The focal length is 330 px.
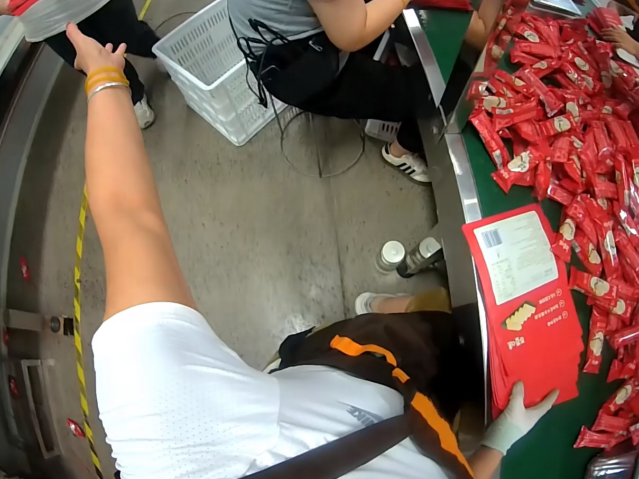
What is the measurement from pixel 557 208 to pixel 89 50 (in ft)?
2.917

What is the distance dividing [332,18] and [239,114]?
2.499ft

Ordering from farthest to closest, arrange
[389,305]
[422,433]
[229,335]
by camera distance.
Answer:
[229,335]
[389,305]
[422,433]

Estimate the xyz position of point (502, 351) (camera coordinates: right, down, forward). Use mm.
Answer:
(326, 202, 487)

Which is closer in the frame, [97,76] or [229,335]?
[97,76]

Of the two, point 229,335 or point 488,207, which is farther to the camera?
point 229,335

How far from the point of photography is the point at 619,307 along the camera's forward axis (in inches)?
17.85

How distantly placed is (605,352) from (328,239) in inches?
39.14

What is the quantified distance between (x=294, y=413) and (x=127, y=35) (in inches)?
56.97

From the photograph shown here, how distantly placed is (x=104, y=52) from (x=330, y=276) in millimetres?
1021

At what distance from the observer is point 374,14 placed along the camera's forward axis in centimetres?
53.5

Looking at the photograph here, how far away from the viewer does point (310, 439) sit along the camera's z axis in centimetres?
17.6

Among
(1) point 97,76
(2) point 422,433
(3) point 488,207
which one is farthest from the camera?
(3) point 488,207

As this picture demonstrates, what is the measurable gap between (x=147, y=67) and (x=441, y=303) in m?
1.929

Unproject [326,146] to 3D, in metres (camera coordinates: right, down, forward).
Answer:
(0.031, -0.394, 1.335)

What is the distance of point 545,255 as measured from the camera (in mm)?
523

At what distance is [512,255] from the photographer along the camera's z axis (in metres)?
0.523

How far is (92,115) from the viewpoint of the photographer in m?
0.304

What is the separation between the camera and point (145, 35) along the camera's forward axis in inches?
41.16

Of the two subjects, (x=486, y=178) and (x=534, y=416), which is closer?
(x=534, y=416)

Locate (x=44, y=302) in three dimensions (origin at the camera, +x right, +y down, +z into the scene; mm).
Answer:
(-1370, 327, 1161)

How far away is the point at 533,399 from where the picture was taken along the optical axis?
17.12 inches

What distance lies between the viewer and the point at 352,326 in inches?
21.36
